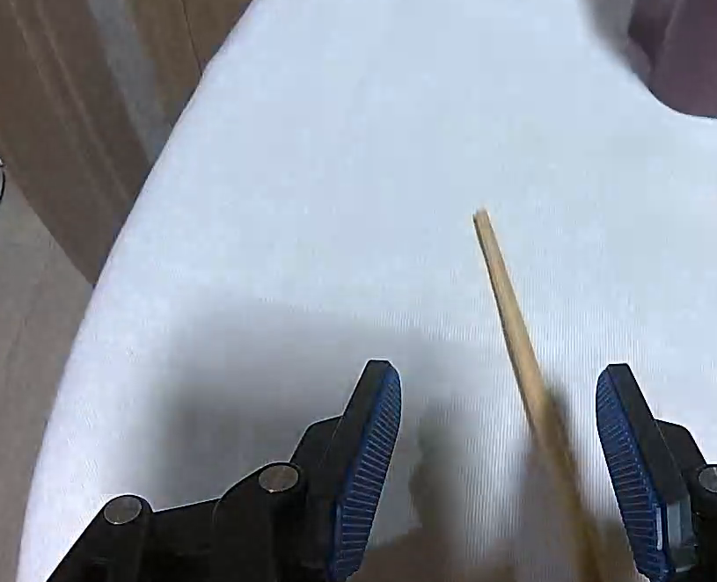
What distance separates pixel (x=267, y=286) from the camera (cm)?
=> 17.2 centimeters
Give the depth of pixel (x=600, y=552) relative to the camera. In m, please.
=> 0.123 meters
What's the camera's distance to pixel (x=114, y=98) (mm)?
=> 448 millimeters
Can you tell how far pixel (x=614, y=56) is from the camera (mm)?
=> 219 millimeters
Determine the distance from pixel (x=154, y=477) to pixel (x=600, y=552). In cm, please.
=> 12.5 centimeters
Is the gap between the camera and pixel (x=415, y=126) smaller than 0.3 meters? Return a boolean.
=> true
